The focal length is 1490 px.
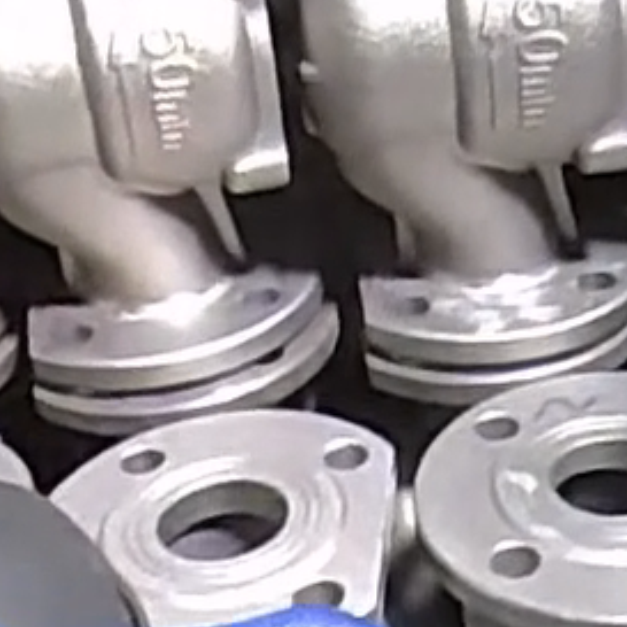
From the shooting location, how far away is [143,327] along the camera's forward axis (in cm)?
70.8

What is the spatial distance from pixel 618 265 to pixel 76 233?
0.828 ft

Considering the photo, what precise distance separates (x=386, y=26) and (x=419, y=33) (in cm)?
1.4

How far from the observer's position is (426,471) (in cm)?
61.5

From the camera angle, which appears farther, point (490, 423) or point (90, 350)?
point (90, 350)

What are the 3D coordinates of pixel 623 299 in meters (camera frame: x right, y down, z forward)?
(0.143, -0.006, 0.682)

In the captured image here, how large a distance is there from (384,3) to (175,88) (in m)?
0.096

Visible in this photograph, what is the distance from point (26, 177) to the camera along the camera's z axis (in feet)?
2.192

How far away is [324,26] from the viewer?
24.30 inches

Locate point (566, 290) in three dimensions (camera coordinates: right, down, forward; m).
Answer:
(0.117, -0.010, 0.683)

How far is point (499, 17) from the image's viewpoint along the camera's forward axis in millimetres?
597

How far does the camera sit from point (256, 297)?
2.346ft

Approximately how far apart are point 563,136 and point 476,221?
60 mm

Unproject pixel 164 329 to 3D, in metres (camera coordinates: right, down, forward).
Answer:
(-0.070, 0.007, 0.705)

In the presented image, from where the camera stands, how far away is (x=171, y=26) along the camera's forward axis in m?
0.624

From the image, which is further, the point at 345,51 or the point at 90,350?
the point at 90,350

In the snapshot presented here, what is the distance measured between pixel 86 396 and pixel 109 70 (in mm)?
156

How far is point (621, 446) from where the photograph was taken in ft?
2.012

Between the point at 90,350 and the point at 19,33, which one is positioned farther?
the point at 90,350

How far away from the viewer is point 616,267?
0.693 metres

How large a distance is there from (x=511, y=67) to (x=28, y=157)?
0.215m
